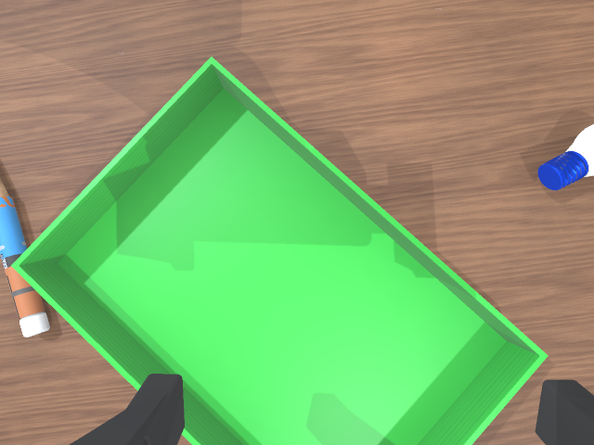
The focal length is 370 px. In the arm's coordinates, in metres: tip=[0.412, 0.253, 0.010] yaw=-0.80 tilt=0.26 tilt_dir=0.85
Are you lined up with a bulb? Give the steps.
Bulb: pixel (570, 162)
Going straight down, the gripper lands at: (338, 342)
Error right in the picture ≈ 0.100 m
Error up in the picture ≈ 0.084 m
Picture right, in the arm's axes = (cos(yaw), sin(yaw)) = (cos(-0.80), sin(-0.80)) = (0.697, -0.717)
Picture up, in the arm's axes = (-sin(yaw), cos(yaw)) = (0.717, 0.697)
Move = error right × picture right + error up × picture up = 0.100 × (0.697, -0.717) + 0.084 × (0.717, 0.697) = (0.130, -0.013) m
New position = tip + move = (0.412, 0.253) + (0.130, -0.013) = (0.542, 0.240) m
Length of the move = √(0.130² + (-0.013)²) = 0.131 m
Lined up (within 0.02 m)? 0.131 ≥ 0.02, so no
